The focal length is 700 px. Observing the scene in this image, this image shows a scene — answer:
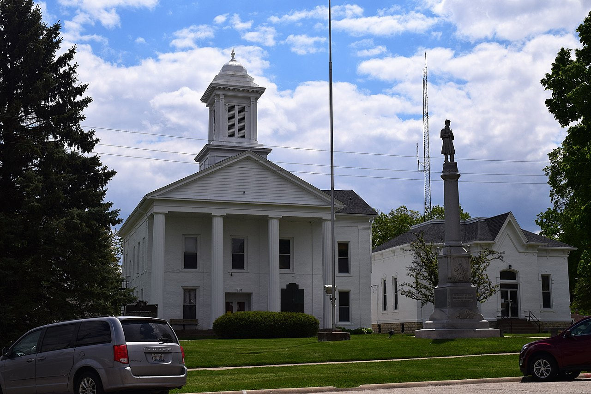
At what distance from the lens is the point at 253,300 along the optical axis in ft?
145

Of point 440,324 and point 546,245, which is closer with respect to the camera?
point 440,324

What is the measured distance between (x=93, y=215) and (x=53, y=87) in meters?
5.78

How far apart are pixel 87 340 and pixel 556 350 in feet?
33.8

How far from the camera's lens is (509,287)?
147 feet

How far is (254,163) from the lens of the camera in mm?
43656

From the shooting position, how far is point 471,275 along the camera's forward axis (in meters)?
30.3

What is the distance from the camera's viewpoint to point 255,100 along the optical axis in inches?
1930

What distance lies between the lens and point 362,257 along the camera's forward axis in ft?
154

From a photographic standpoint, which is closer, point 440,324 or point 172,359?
point 172,359

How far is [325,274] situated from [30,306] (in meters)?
20.9

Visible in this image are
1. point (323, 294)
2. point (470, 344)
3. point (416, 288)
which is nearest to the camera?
point (470, 344)

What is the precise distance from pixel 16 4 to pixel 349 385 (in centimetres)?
2096

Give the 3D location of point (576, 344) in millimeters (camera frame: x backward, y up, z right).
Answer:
(-15711, -3315, 6333)

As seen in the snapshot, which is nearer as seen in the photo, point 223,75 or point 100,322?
point 100,322

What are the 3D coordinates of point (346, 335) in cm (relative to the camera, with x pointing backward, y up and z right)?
(-3034, -602, 222)

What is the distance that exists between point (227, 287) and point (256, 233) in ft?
13.3

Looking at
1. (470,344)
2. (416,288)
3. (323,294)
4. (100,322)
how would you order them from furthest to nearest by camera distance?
1. (323,294)
2. (416,288)
3. (470,344)
4. (100,322)

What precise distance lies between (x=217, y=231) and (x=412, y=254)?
1169cm

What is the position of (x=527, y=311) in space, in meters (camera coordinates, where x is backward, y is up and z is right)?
(-44.44, -7.26, 14.77)

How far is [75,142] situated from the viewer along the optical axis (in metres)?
28.0

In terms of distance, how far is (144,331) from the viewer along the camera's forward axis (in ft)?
44.2

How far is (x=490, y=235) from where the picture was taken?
4481cm
